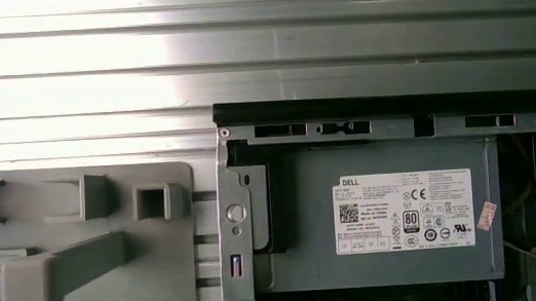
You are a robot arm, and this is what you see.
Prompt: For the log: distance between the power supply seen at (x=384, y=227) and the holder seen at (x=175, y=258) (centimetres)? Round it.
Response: 22 centimetres.

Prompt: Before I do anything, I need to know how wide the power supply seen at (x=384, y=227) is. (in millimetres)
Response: 79 millimetres.

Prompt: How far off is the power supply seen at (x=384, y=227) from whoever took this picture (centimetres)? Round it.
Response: 22 centimetres.

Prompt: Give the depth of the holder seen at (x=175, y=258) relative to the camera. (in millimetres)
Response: 370 millimetres.

